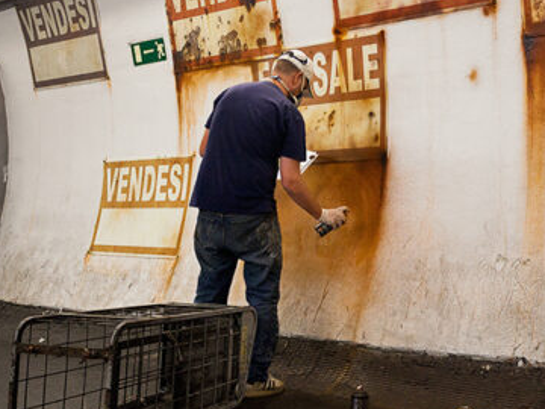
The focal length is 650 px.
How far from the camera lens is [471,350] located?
131 inches

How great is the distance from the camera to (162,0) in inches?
204

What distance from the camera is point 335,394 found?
335cm

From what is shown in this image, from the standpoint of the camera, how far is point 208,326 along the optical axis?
9.69ft

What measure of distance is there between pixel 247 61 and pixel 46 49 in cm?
241

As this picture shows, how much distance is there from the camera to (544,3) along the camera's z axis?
319 cm

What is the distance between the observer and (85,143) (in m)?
5.97

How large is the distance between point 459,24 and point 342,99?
0.89 metres

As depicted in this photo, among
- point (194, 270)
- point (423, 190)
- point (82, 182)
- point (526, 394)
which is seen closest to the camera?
point (526, 394)

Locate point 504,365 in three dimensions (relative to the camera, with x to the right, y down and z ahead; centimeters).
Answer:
(117, 82, 317)

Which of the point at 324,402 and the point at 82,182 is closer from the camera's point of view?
the point at 324,402

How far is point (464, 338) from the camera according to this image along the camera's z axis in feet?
11.1

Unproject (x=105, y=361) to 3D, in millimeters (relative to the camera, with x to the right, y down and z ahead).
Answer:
(-587, 565, 2543)

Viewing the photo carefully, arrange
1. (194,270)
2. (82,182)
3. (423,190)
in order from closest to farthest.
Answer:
1. (423,190)
2. (194,270)
3. (82,182)

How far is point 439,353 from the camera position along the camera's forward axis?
3.45m

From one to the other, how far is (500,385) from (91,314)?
1.91m

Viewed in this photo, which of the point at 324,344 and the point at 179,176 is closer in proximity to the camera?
the point at 324,344

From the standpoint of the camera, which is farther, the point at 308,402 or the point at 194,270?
the point at 194,270

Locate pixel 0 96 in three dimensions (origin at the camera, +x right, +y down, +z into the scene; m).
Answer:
(-2.53, -1.04, 6.73)

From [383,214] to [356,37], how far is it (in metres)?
1.13

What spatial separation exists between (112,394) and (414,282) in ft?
5.88

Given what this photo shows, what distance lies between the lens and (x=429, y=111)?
367cm

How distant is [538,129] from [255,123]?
146cm
